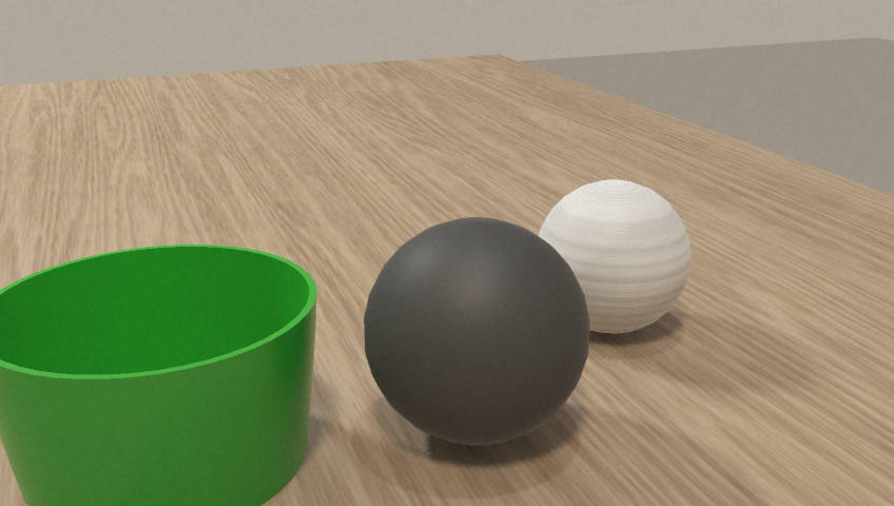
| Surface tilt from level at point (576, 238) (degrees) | 63 |
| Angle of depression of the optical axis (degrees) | 20 |
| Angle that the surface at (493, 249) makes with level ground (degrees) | 23 |
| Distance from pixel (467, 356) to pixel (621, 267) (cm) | 9.6 |
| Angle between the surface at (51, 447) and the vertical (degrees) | 7 |
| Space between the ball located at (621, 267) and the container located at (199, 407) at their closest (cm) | 9.6 |
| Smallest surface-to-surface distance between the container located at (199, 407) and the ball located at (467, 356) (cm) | 1.4 |
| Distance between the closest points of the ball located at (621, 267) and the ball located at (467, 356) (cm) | 3.0 |
